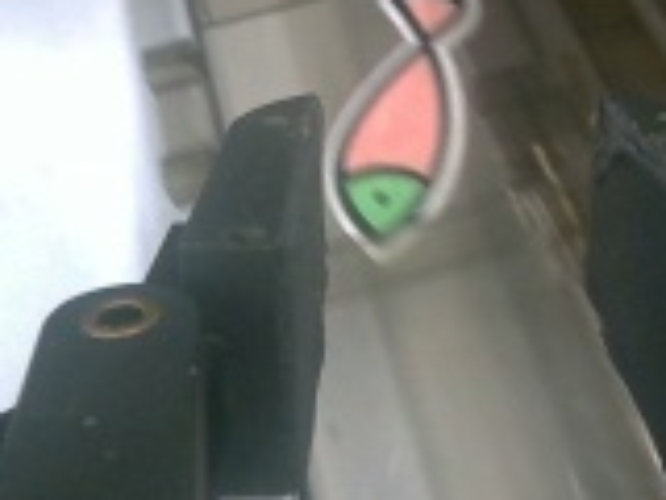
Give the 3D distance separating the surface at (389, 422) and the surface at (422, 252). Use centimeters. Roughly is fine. Approximately 4cm.
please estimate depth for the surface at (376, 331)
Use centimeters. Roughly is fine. Approximately 19cm.
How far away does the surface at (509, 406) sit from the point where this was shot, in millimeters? Approximately 182mm.
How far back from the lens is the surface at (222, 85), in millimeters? Approximately 228mm.
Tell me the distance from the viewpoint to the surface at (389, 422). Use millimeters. Approximately 182mm.
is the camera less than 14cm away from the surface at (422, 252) No.
